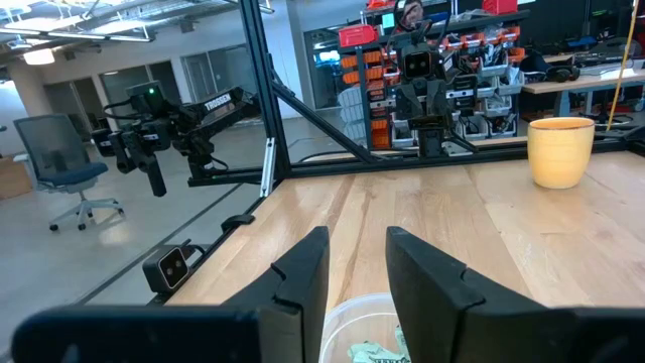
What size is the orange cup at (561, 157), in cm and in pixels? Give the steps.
Real size ≈ 11.7 cm
Endpoints: (561, 118), (561, 188)
Size in pixels = 188 - 118 = 70 px
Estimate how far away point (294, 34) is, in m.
5.136
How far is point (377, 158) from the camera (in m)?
0.775
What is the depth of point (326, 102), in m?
5.357
